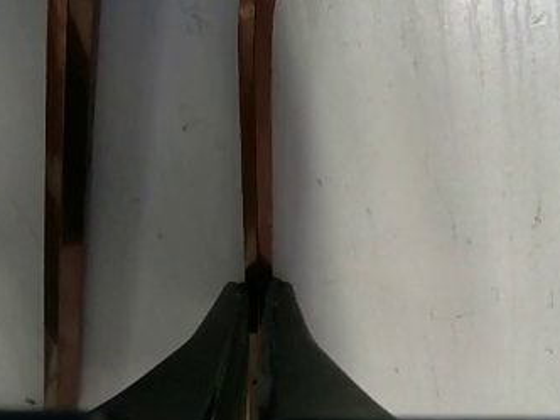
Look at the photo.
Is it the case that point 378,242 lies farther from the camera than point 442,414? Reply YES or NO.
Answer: NO
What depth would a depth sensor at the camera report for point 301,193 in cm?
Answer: 13.5
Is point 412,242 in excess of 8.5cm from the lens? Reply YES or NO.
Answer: YES
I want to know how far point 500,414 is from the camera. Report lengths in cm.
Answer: 16.6
